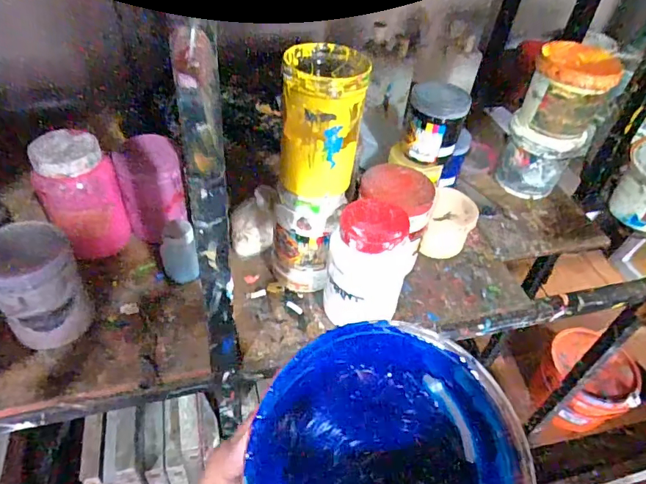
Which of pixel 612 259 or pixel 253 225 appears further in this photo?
pixel 612 259

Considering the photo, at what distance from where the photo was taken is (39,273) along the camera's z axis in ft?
1.652

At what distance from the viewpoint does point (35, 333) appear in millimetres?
534

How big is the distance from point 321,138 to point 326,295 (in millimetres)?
229

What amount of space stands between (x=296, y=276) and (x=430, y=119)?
0.307m

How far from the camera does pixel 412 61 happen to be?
0.841m

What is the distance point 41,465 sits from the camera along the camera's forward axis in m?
0.614

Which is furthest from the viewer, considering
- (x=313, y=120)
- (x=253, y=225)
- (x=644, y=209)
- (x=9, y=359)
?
(x=644, y=209)

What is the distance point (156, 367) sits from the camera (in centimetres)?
56.1

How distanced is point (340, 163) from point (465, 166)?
1.581ft

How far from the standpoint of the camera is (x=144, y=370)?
1.833ft

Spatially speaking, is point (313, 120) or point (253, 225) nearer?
point (313, 120)

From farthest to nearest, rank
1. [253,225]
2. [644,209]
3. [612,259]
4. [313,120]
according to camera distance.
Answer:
1. [612,259]
2. [644,209]
3. [253,225]
4. [313,120]

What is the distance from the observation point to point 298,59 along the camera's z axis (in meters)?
0.519

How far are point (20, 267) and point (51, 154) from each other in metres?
0.160

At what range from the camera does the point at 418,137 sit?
0.704 meters

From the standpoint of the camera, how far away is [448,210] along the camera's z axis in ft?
2.308

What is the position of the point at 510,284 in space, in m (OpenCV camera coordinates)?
(0.288, 0.066, 0.720)

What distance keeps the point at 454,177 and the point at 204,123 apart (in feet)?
1.946

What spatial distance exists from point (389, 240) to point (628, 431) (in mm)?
1145

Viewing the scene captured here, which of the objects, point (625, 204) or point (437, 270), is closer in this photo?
point (437, 270)

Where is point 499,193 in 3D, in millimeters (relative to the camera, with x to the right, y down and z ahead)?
(335, -93, 889)

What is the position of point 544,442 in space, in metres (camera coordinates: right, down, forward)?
(0.563, 0.510, 1.192)
